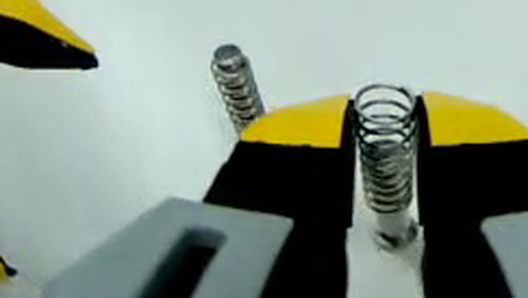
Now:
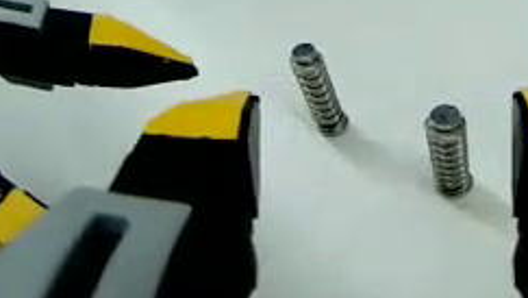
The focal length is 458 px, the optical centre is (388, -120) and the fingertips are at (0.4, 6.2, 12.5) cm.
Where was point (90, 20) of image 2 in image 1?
out of view
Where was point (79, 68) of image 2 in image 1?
out of view
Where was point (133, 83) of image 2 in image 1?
[28, 63]
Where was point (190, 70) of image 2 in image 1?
[89, 60]
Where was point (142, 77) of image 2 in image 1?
[38, 58]
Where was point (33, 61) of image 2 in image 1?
out of view
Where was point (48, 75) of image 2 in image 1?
out of view
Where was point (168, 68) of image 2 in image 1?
[66, 53]
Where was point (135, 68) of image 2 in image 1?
[31, 46]
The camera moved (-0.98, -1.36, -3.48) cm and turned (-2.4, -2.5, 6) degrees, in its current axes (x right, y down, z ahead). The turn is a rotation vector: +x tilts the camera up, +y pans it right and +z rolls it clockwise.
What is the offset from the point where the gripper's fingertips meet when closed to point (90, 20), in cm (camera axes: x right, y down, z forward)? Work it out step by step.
Same point in image 1: out of view, so can't triangulate
Estimated depth ≈ 15.5 cm
Right of the camera ≈ -12.5 cm
Down from the camera ≈ 5.8 cm
Offset = (right, down, depth) − fingertips = (-12.5, 5.8, 15.5) − (0.4, 6.2, 12.5) = (-12.9, -0.4, 3.0) cm
Between the fingers? no
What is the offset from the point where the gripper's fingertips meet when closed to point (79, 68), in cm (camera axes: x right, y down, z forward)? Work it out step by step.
Same point in image 1: out of view, so can't triangulate
Estimated depth ≈ 14.2 cm
Right of the camera ≈ -12.5 cm
Down from the camera ≈ 7.6 cm
Offset = (right, down, depth) − fingertips = (-12.5, 7.6, 14.2) − (0.4, 6.2, 12.5) = (-12.9, 1.4, 1.7) cm
Between the fingers? no
